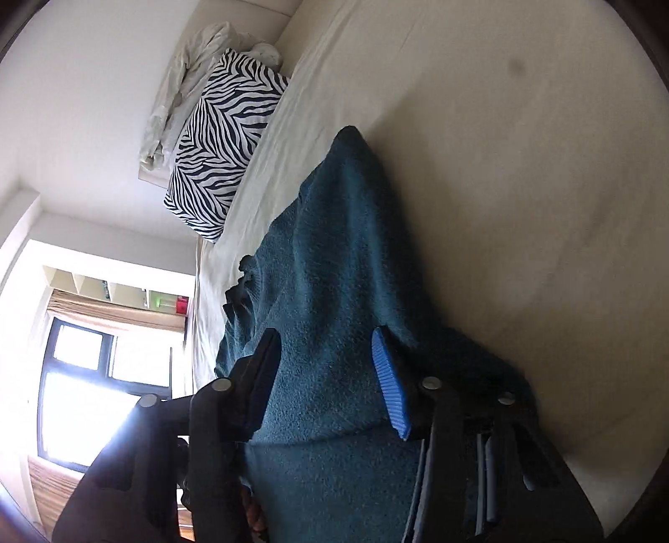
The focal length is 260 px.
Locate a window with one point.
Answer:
[84, 376]

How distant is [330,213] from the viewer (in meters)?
0.163

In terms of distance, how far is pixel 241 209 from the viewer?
1.666ft

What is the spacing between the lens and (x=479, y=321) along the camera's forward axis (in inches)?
3.52

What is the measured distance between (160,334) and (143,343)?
0.313 metres

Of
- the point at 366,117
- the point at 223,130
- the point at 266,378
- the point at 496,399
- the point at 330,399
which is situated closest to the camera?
the point at 496,399

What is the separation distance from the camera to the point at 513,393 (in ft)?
0.214

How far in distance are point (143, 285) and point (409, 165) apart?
2587 millimetres

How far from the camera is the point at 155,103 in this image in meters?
0.594

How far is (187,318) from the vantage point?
7.956ft

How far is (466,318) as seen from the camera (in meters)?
0.095

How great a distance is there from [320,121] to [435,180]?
179mm

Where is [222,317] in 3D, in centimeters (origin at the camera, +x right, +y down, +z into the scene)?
(-19.9, 9.6, 46.5)

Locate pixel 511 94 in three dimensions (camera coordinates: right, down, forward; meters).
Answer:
(0.090, -0.085, 0.079)

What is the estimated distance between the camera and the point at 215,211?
70.0 centimetres

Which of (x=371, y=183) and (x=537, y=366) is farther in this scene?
(x=371, y=183)

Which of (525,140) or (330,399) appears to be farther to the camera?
(330,399)

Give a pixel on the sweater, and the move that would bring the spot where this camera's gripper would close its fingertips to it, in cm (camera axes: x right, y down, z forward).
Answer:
(335,259), offset (0.4, -4.1, 2.5)

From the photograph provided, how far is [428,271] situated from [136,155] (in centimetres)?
216.0
